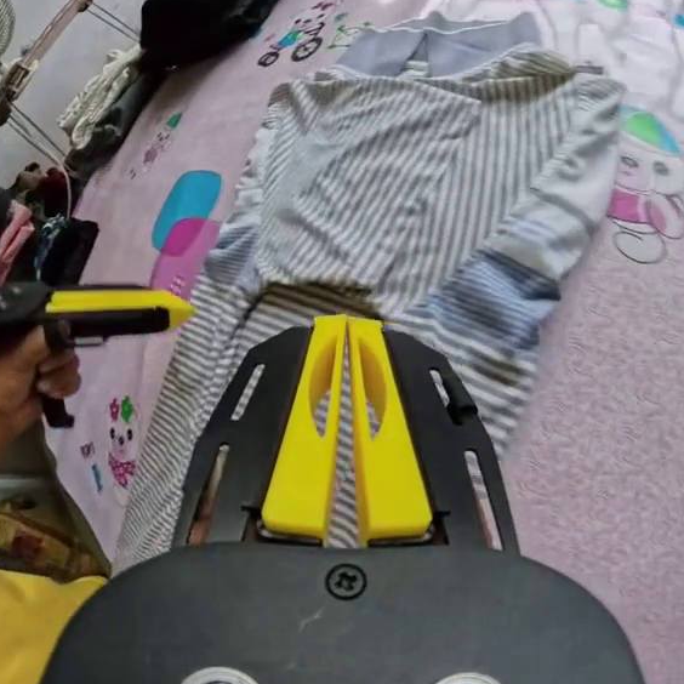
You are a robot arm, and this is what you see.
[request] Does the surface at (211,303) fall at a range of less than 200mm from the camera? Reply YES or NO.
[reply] NO
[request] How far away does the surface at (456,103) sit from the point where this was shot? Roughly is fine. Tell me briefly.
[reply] Looks like 228mm.
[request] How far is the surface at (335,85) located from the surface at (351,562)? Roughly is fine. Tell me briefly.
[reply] They're about 376mm apart.
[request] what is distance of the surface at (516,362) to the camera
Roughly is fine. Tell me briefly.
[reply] Roughly 178mm.
